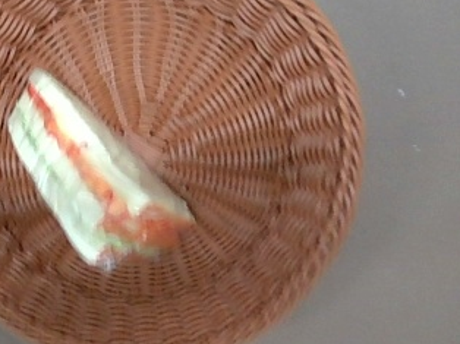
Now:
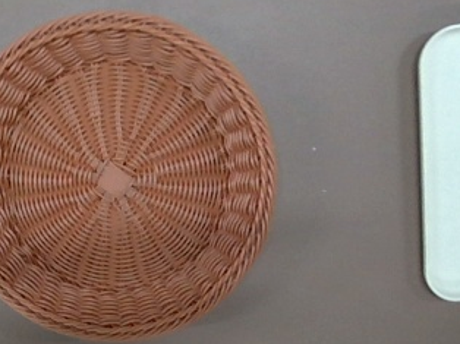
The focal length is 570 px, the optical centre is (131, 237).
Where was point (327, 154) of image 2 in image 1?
[419, 97]
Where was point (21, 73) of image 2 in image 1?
[0, 21]
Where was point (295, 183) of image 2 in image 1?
[376, 140]
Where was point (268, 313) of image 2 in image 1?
[346, 309]
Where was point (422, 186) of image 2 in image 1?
out of view
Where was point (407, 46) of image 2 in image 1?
out of view
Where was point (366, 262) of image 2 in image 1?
out of view
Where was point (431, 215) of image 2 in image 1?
out of view
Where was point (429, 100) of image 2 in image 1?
out of view
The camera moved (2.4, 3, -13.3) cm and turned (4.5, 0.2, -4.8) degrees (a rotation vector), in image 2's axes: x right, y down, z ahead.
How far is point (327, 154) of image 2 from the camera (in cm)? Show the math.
Same point in image 1: (419, 97)
Lens distortion: small
Corrected for the turn = (419, 97) rotated by (-4.5, -0.2, 4.8) degrees = (421, 168)
Parallax in x = 421 − 327 = 94 px
Pixels from centre = 421 − 131 = 290 px
Depth = (focal length × move right − pixels from centre × move ahead) / parallax = (570 × 2.4 − 290 × (-13.3)) / 94 = (1368 − (-3857)) / 94 = 5225 / 94 = 55.6 cm
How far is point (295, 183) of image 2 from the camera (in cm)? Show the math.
Same point in image 1: (376, 140)
Lens distortion: small
Corrected for the turn = (376, 140) rotated by (-4.5, -0.2, 4.8) degrees = (377, 206)
Parallax in x = 377 − 295 = 82 px
Pixels from centre = 377 − 131 = 246 px
Depth = (focal length × move right − pixels from centre × move ahead) / parallax = (570 × 2.4 − 246 × (-13.3)) / 82 = (1368 − (-3271.8)) / 82 = 4639.8 / 82 = 56.6 cm
